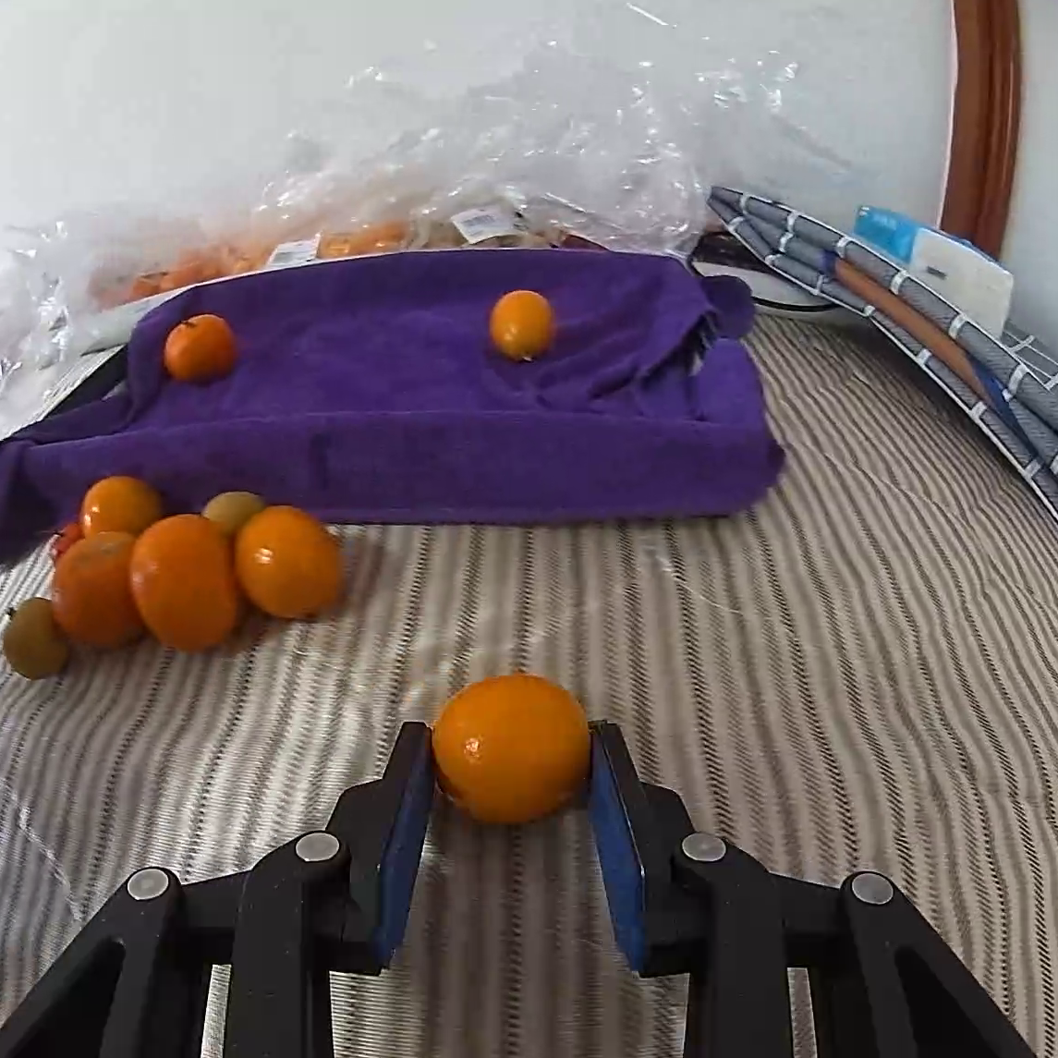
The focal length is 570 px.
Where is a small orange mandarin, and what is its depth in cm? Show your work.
Position in the image: (511, 743)
Edge pixels: (435, 759), (588, 738)
Span in the image = √((588 − 435)² + (759 − 738)²) = 154 px
True span ≈ 3.0 cm
Distance = focal length × true span ÷ span in the image = 570 × 3.0 ÷ 154 = 11.1 cm
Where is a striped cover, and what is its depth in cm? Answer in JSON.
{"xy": [881, 668], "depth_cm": 14.3}
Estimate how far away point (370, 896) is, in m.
0.067
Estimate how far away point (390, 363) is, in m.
0.260
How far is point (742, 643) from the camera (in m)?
0.152
